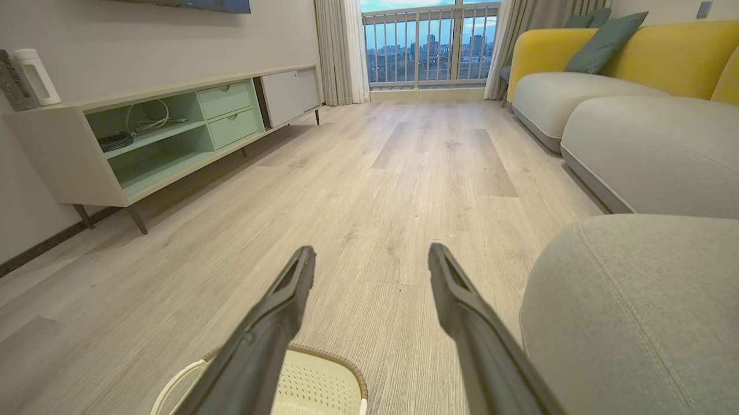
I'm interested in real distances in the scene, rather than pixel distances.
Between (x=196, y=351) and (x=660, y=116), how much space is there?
1554mm

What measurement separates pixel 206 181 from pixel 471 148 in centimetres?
164.1

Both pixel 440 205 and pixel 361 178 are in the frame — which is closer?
pixel 440 205

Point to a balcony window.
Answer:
[426,46]

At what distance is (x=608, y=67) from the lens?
2.05 m

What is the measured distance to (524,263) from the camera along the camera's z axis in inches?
34.52

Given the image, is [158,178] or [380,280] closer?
[380,280]

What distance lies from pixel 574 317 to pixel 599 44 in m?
2.56

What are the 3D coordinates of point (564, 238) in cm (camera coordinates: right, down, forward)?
(31.5, 5.0, 46.0)

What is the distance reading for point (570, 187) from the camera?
1.29 meters

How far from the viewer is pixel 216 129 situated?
58.96 inches

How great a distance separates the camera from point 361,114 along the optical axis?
3041mm

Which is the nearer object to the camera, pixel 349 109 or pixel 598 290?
pixel 598 290

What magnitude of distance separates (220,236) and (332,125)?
1.80 metres

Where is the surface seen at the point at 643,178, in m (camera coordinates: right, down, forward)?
(0.836, -0.092, 0.851)

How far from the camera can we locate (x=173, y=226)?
4.064 feet

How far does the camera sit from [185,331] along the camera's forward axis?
741 millimetres

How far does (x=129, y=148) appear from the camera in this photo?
110.4 centimetres
